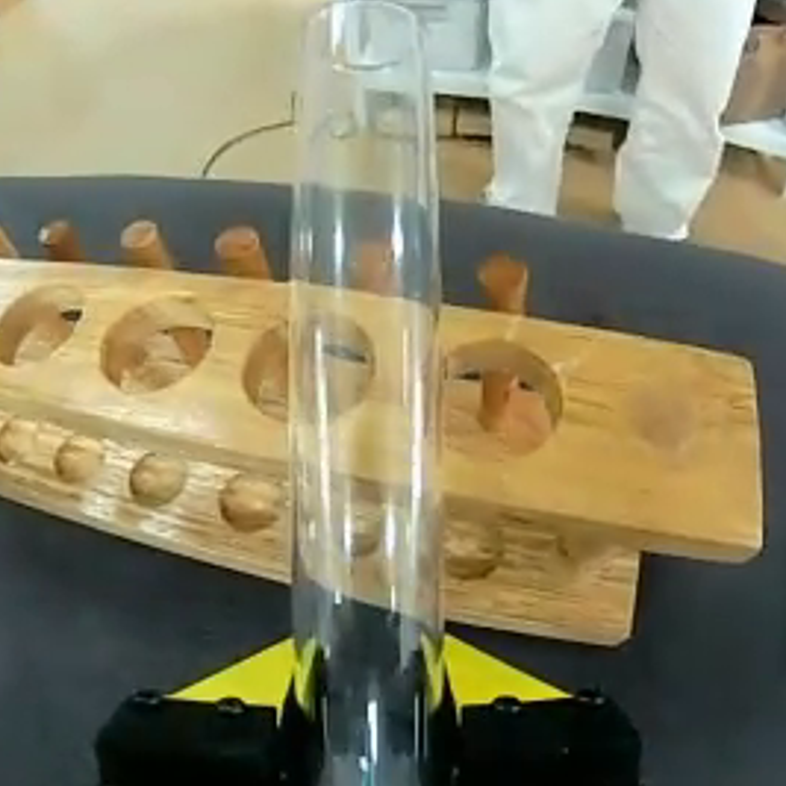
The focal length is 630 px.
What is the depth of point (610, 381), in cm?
9.2
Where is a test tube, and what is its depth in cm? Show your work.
Pixel: (363, 348)
Edge pixels: (295, 549), (440, 549)
Span in pixels = 440 − 295 = 145 px
True span ≈ 2.1 cm
Depth = focal length × true span / span in pixels = 630 × 2.1 / 145 = 9.1 cm
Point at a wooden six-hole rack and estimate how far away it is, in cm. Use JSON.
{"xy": [104, 395], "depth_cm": 9.9}
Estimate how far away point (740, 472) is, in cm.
8.4
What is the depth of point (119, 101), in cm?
171.9
